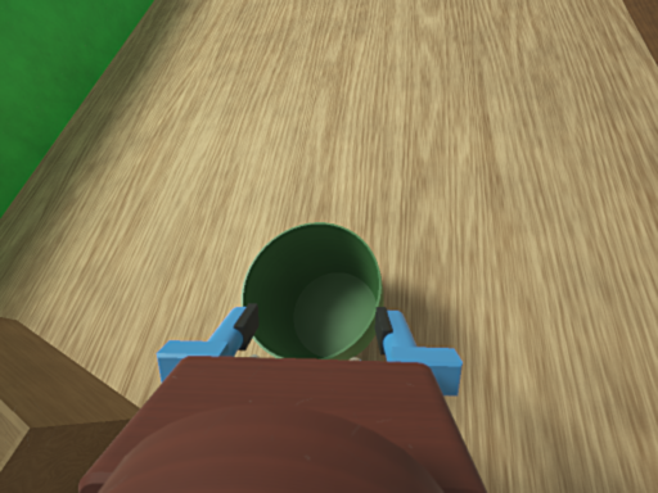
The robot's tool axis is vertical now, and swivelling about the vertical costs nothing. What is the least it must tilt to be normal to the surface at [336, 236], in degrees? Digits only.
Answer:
88
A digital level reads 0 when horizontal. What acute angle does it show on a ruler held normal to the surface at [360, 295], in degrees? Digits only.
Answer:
90
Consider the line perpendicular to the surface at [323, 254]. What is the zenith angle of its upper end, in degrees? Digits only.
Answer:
82
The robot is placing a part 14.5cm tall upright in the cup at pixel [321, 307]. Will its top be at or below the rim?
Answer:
no
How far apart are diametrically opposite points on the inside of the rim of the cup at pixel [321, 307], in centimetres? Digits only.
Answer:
9.3
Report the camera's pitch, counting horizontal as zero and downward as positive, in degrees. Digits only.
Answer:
60
